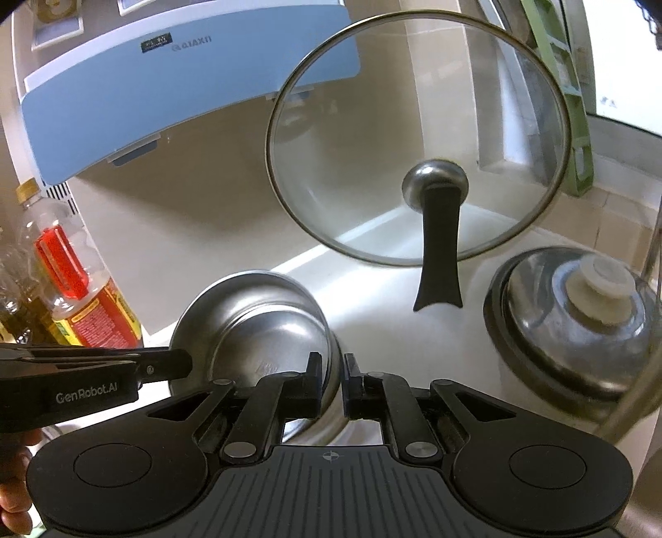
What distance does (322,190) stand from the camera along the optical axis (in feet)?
1.23

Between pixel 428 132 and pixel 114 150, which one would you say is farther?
pixel 428 132

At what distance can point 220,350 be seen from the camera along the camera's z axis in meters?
0.18

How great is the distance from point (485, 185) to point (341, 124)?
22.1cm

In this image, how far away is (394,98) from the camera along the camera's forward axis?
1.236ft

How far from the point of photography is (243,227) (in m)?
0.34

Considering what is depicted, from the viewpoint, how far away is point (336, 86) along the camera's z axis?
322 millimetres

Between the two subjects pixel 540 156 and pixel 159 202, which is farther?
pixel 540 156

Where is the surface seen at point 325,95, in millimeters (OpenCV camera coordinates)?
(-4, -227, 319)

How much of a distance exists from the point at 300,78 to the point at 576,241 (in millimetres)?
367

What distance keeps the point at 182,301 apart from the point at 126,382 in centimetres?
23.7

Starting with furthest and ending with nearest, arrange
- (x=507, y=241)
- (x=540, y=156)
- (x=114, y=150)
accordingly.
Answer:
1. (x=507, y=241)
2. (x=540, y=156)
3. (x=114, y=150)

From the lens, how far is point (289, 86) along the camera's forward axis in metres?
0.22

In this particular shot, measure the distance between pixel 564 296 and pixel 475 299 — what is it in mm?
163

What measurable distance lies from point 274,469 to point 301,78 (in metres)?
0.27

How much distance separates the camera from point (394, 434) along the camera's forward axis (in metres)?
0.06

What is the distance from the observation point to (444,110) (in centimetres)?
37.2

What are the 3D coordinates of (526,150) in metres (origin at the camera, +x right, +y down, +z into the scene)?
(0.304, -0.209, 0.373)

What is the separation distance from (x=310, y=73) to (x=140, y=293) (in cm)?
27.9

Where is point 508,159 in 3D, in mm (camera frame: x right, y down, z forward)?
(289, -204, 407)

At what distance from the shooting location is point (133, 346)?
36.1cm

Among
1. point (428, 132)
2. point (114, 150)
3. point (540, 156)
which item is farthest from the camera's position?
point (428, 132)

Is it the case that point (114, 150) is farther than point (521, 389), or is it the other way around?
point (521, 389)
